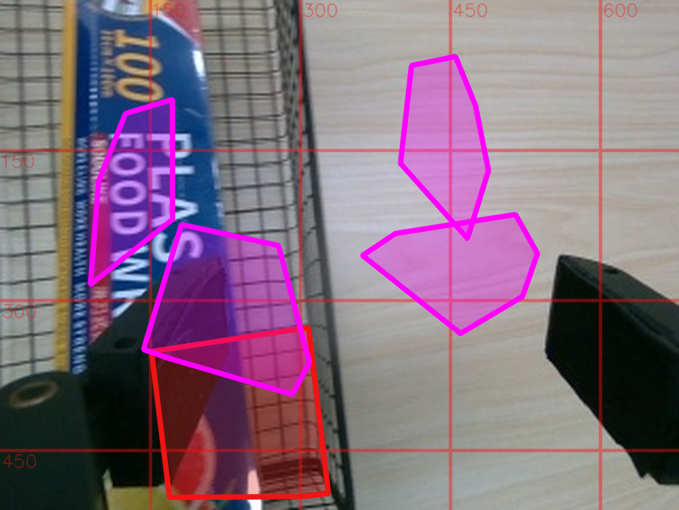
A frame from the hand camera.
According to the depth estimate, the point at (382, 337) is 257 mm from the camera.
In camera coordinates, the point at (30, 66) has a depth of 235 mm.
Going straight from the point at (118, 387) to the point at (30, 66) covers 239 mm.
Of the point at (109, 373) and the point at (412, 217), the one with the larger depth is the point at (412, 217).
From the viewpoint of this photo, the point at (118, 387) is 68 mm away.
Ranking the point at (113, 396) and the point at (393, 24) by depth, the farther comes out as the point at (393, 24).
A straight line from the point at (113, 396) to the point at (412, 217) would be 219 mm long.
